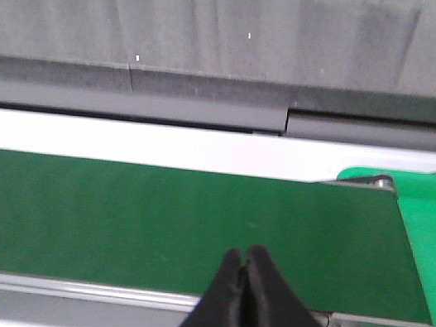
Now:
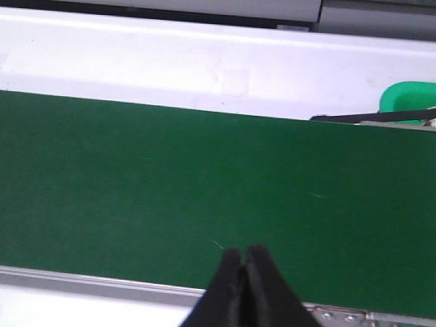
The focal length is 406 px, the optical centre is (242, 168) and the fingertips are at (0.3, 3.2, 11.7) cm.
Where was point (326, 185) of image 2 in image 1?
[293, 221]
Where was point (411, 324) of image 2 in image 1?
[370, 324]
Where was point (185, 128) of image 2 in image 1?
[171, 180]
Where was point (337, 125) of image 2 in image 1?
[302, 182]
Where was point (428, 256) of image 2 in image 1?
[381, 272]
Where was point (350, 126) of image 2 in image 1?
[312, 183]
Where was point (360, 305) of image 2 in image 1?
[325, 307]
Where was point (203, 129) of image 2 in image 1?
[186, 181]
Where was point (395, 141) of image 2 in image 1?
[348, 194]
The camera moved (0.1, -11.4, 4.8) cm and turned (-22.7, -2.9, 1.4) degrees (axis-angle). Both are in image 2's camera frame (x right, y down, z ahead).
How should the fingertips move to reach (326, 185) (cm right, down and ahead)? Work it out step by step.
Match in image 1: (293, 221)
Lens distortion: small
Corrected for the turn = (293, 221) rotated by (22.7, 2.9, -1.4) degrees = (315, 55)
Disparity in y = 55 − 185 = -130 px
Pixels from centre = 55 − 168 = -113 px
Depth = (focal length × move down − pixels from centre × move ahead) / disparity = (406 × (-11.4) − (-113) × 4.8) / (-130) = (-4628.4 − (-542.4)) / (-130) = -4086 / (-130) = 31.4 cm
Right of the camera = (x − centre x) × depth / focal length = (326 − 242) × 31.4 / 406 = 6.5 cm
Down from the camera = (y − centre y) × depth / focal length = (185 − 168) × 31.4 / 406 = 1.3 cm
Offset = (right, down, depth) − fingertips = (6.5, 1.3, 31.4) − (0.3, 3.2, 11.7) = (6.2, -1.9, 19.7) cm
If I closed now, would that point be between the fingertips? no
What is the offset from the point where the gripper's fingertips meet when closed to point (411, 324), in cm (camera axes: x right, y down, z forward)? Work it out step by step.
Match in image 1: (370, 324)
Lens distortion: small
Corrected for the turn = (370, 324) rotated by (22.7, 2.9, -1.4) degrees = (386, 154)
Disparity in y = 154 − 324 = -170 px
Pixels from centre = 154 − 168 = -14 px
Depth = (focal length × move down − pixels from centre × move ahead) / disparity = (406 × (-11.4) − (-14) × 4.8) / (-170) = (-4628.4 − (-67.2)) / (-170) = -4561.2 / (-170) = 26.8 cm
Right of the camera ≈ 11.0 cm
Down from the camera ≈ 10.2 cm
Offset = (right, down, depth) − fingertips = (11.0, 10.2, 26.8) − (0.3, 3.2, 11.7) = (10.7, 7.0, 15.1) cm
If I closed now, would that point be between the fingertips? no
